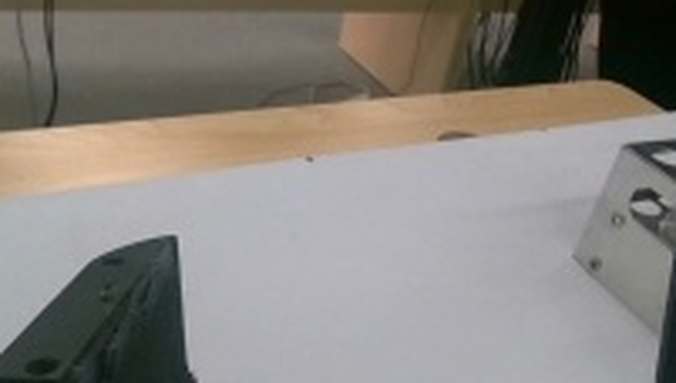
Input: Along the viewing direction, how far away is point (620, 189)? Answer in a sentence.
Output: Point (620, 189) lies at roughly 377 millimetres from the camera.
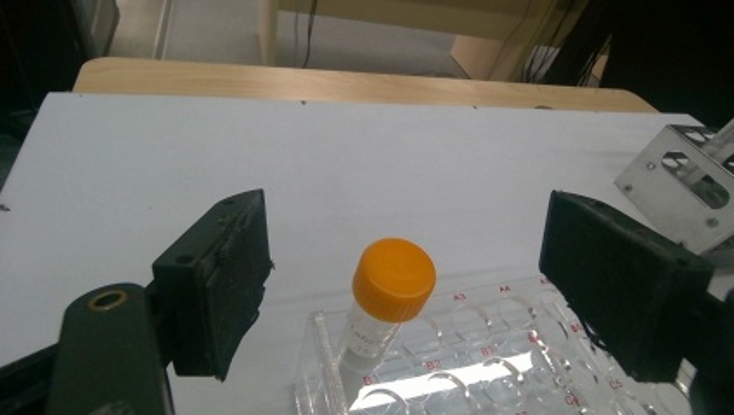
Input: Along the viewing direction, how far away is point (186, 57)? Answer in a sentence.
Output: Point (186, 57) lies at roughly 1654 millimetres from the camera.
